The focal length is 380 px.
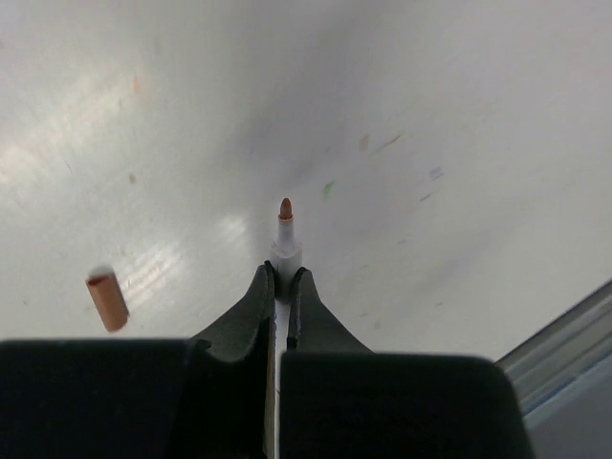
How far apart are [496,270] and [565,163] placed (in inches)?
3.34

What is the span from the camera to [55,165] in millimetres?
175

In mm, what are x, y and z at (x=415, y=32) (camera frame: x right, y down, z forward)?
(58, -104, 193)

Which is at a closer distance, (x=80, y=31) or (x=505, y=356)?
(x=80, y=31)

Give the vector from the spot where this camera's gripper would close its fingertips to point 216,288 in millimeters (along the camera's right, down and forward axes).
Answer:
(-46, 15, 70)

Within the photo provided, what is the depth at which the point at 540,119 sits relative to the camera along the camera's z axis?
0.758 ft

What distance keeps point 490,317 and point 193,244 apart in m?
0.227

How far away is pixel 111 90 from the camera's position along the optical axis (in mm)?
169

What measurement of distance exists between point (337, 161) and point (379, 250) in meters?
0.065

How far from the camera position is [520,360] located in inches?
12.23

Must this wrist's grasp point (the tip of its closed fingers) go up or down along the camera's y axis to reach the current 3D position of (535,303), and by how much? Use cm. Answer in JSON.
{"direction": "down", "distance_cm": 3.9}

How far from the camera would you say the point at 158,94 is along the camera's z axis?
0.174 m

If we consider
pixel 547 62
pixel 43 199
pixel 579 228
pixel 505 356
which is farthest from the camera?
pixel 505 356

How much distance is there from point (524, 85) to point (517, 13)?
0.039m

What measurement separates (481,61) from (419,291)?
0.481ft

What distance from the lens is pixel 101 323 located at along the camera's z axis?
0.210 meters

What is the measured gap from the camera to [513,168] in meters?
0.240

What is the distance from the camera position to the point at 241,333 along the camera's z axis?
0.270ft

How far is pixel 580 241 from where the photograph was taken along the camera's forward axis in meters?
0.279

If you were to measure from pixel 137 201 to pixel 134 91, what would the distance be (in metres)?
0.053

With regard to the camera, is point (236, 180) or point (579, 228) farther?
point (579, 228)

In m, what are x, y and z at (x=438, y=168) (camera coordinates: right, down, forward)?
(0.081, -0.038, 0.226)

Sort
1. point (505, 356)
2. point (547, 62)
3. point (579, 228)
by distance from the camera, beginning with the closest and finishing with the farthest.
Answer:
1. point (547, 62)
2. point (579, 228)
3. point (505, 356)

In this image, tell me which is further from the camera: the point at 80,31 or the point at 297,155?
the point at 297,155

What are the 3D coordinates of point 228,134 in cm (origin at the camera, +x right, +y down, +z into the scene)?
(-3.9, -4.9, 18.9)

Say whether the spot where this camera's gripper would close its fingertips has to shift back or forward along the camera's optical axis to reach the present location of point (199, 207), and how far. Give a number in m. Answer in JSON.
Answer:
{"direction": "forward", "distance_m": 0.050}

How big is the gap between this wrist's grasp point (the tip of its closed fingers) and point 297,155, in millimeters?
79
